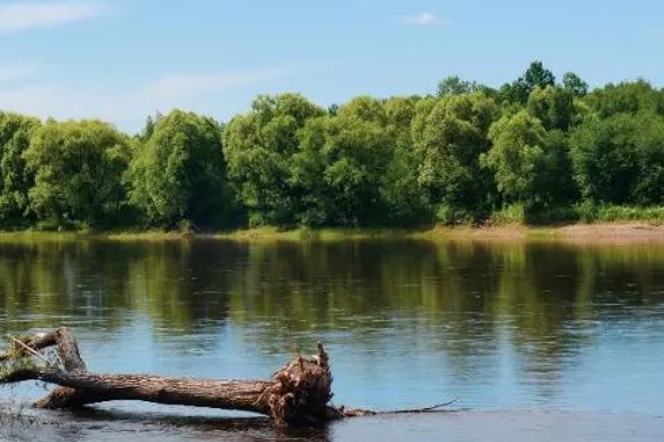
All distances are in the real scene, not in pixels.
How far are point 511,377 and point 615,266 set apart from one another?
138ft

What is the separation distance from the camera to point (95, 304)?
5659cm

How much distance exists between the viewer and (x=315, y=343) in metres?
42.1

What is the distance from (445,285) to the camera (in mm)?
63707

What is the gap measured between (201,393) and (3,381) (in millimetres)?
4884

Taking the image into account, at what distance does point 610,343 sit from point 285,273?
3647 centimetres

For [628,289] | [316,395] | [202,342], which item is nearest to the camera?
[316,395]

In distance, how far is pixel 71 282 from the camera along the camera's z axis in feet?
230

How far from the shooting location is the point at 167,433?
2858 cm

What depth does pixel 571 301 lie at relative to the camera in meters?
54.3

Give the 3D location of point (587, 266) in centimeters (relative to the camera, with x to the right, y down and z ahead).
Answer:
(1428, 253, 7624)

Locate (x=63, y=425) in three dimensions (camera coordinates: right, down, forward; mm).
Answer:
(-6022, 4569, 29731)

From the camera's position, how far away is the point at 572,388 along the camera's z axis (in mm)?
32966

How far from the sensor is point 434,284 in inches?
2545

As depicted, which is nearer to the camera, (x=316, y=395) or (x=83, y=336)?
(x=316, y=395)

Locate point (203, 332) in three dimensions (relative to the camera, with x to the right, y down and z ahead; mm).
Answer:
(-4348, 3791, 45271)

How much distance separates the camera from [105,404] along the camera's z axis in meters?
32.0

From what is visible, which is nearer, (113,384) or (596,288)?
(113,384)

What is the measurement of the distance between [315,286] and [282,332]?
20.3 meters

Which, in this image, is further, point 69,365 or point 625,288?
point 625,288

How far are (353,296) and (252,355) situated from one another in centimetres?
2002

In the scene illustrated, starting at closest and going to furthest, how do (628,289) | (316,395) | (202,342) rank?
(316,395) → (202,342) → (628,289)

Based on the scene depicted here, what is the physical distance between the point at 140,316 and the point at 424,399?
71.0 ft
